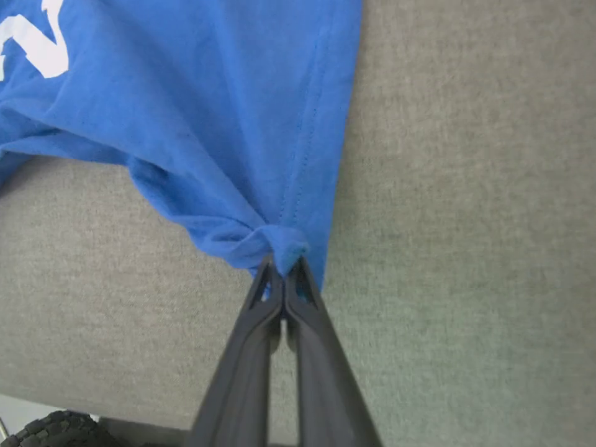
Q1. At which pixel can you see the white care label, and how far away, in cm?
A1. I can't spot any white care label.

Q2. Do you see a blue cloth anywhere? True or false?
A2. true

